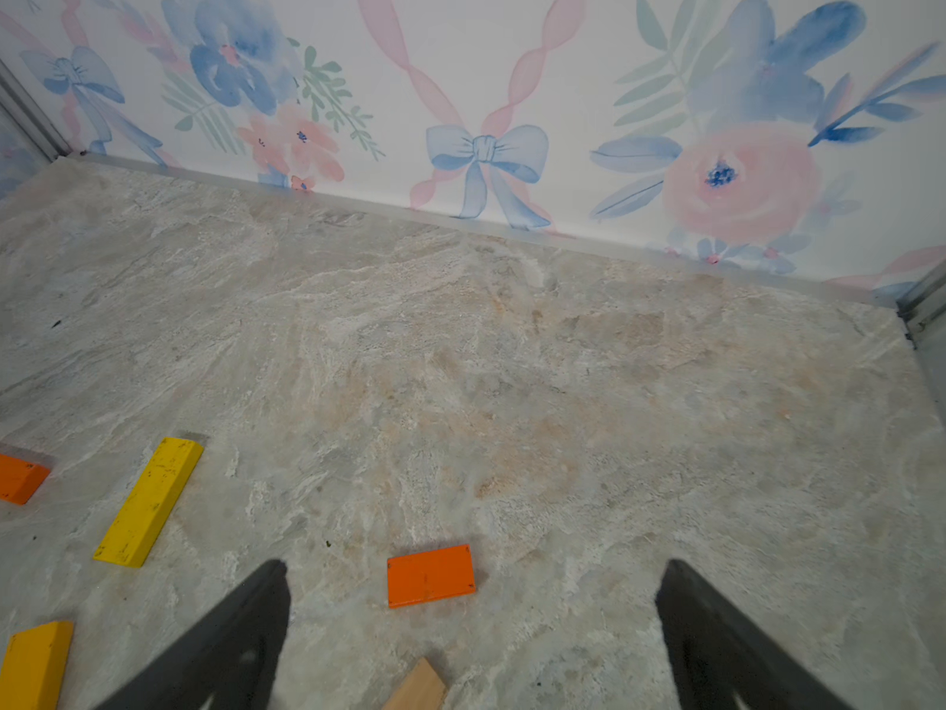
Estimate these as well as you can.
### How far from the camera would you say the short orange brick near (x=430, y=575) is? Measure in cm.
28.1 cm

